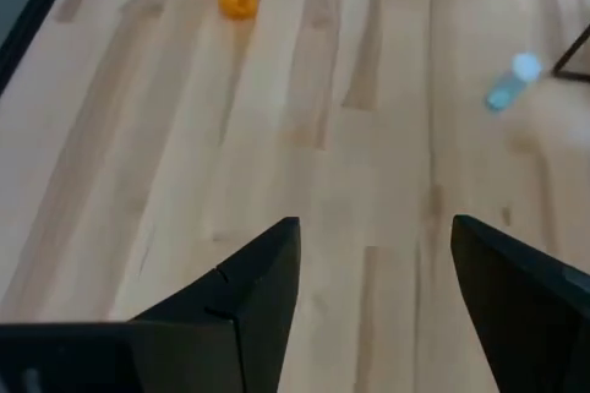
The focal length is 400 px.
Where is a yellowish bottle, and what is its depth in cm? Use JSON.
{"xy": [245, 0], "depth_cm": 39.3}
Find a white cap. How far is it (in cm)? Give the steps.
Pixel: (525, 66)
Endpoints: (519, 53), (533, 81)
Size in pixels = √((533 − 519)² + (81 − 53)²) = 31 px
Actual size ≈ 2.8 cm
Depth = focal length × actual size / size in pixels = 400 × 2.8 / 31 = 36.1 cm
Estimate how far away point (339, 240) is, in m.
0.325
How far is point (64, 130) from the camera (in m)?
0.326
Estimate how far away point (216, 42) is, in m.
0.387
